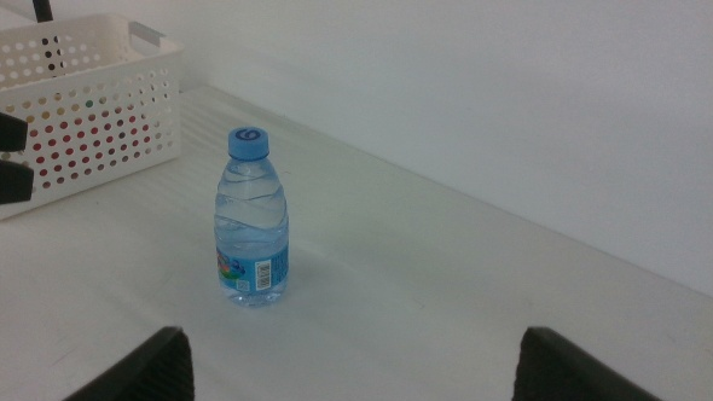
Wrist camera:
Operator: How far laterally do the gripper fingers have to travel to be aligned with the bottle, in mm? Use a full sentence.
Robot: Lining my fingers up with the bottle takes a sideways move of 70 mm to the left.
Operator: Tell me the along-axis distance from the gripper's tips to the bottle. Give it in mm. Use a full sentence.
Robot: Projected onto the approach axis, the distance from the fingertips to the bottle comes to 315 mm.
